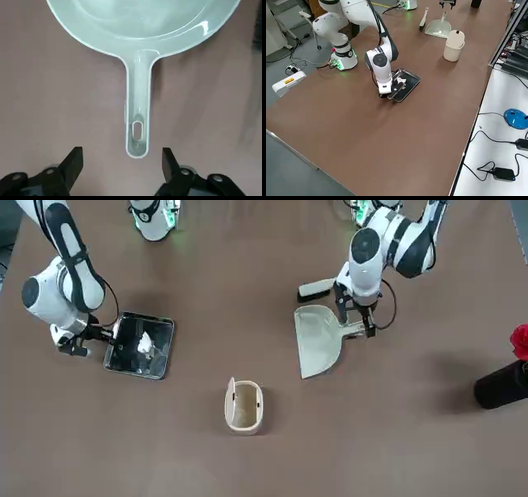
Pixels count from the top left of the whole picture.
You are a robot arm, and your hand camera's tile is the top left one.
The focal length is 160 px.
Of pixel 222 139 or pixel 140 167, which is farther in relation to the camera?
pixel 140 167

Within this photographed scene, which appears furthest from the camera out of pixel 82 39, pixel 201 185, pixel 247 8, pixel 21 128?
pixel 21 128

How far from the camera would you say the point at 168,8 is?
0.666 feet

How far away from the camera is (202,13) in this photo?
0.194m

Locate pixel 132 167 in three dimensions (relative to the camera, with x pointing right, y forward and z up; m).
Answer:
(0.003, 0.360, -0.152)

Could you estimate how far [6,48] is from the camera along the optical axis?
250 millimetres

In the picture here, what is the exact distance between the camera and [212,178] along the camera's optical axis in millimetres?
92

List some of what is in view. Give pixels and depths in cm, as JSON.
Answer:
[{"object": "dustpan", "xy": [141, 20], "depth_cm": 21.3}, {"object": "thin handle", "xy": [139, 94], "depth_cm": 19.7}]

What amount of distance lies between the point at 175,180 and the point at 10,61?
30.3 cm

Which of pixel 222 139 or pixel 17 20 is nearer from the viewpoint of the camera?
pixel 17 20

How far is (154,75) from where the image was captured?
25.2 centimetres

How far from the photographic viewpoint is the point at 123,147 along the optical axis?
333 millimetres

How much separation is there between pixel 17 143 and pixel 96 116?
0.206m

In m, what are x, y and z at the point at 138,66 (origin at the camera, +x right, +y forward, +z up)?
(0.008, 0.188, 0.040)

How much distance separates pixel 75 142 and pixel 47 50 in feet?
0.624

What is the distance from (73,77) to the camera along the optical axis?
0.265 m

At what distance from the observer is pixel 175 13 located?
205 millimetres

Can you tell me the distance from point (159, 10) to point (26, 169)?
1.518 feet
